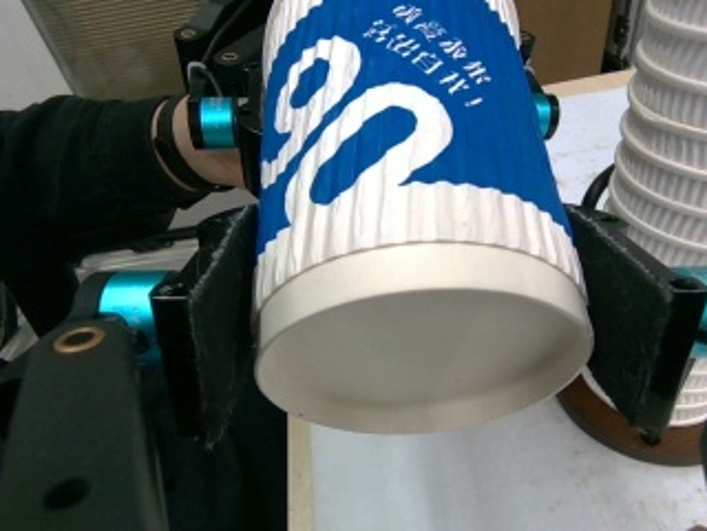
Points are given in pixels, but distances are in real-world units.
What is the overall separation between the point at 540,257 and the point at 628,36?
2226 mm

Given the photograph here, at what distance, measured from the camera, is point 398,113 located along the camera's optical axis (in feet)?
0.260

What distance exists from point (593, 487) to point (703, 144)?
172mm

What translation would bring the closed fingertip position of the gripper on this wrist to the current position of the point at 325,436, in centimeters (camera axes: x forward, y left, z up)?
(17.2, 2.9, -9.5)

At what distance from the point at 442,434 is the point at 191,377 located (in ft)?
0.731

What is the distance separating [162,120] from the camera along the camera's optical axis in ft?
0.925

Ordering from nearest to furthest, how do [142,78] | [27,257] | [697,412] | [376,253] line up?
[376,253], [697,412], [27,257], [142,78]

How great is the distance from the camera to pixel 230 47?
0.512 feet

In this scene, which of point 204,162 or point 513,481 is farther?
point 204,162

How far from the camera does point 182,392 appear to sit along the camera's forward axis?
0.079 metres

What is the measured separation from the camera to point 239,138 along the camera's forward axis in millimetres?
140

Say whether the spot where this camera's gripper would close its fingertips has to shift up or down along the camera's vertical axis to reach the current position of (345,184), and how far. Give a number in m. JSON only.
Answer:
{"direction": "up", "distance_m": 0.019}

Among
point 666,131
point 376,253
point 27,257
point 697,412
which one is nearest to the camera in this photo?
point 376,253

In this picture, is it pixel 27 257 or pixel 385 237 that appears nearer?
pixel 385 237

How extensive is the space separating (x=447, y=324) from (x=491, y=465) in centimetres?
21.7

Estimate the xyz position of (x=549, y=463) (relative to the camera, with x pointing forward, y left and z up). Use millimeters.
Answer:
(250, -103, -105)

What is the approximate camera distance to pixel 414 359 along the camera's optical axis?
0.078 metres

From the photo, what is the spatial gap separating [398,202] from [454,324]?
0.020 m

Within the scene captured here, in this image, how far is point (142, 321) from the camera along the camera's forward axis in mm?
82

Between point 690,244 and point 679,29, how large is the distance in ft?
0.249

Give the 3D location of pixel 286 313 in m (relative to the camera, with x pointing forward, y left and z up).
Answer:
(0.072, 0.010, -0.007)

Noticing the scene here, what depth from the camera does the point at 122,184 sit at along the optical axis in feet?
1.025

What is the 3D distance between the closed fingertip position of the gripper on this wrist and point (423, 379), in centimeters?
3.2

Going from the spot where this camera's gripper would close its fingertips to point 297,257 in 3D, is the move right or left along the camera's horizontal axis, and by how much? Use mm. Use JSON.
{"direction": "left", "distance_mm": 21}

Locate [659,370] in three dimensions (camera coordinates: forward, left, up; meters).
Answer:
(0.074, -0.048, -0.017)

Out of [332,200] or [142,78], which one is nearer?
[332,200]

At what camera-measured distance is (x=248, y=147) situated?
0.454 ft
